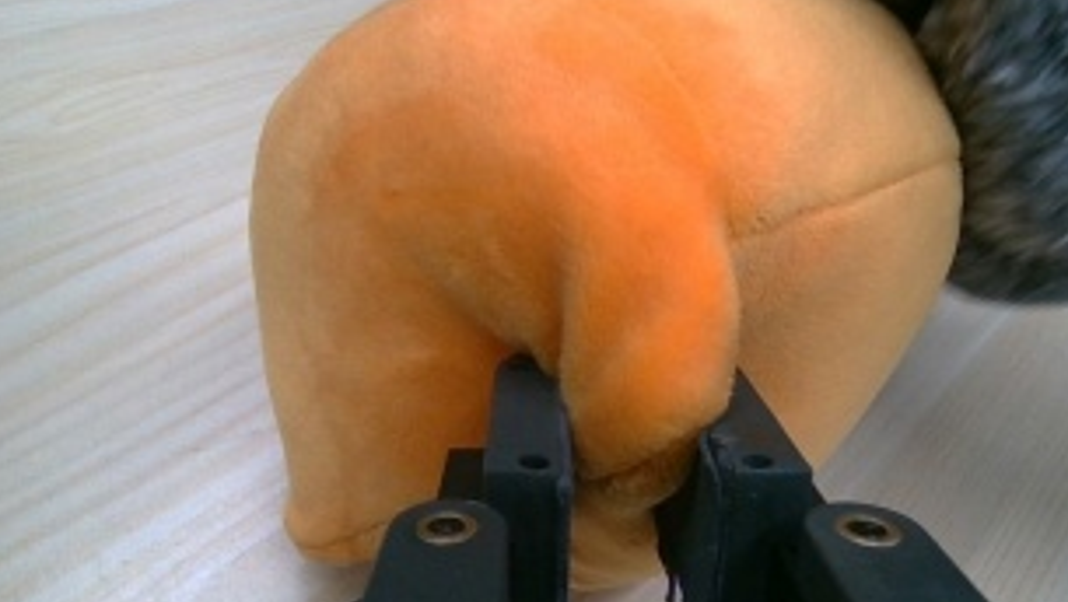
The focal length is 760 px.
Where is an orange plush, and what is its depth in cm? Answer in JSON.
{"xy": [611, 155], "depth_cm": 9.9}
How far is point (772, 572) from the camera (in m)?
0.078
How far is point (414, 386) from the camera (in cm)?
10.5
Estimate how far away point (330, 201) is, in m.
0.094
